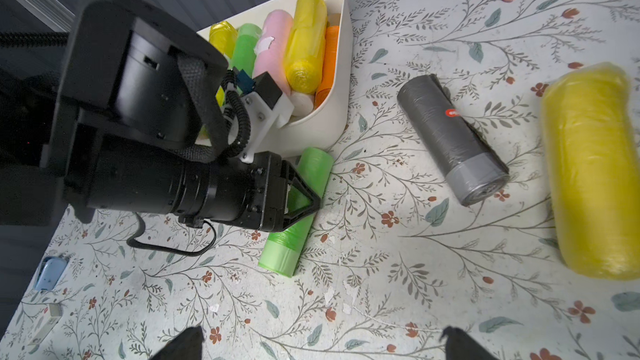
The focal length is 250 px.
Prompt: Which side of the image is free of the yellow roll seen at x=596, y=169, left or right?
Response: left

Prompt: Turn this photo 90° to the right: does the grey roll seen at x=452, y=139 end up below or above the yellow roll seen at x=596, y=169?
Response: above

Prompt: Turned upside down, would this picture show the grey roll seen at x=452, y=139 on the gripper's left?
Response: yes

